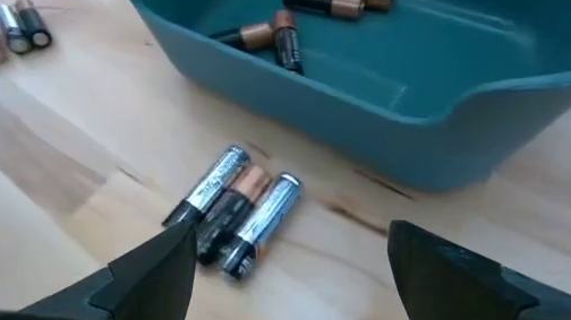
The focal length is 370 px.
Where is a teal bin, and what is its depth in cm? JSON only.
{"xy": [441, 78], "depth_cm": 18.6}
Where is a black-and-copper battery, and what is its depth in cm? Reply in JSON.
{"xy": [232, 208], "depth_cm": 15.7}
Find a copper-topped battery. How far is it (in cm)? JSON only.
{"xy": [249, 37], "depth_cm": 20.8}
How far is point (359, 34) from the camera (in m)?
0.213
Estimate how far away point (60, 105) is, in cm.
21.9
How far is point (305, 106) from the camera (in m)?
0.144
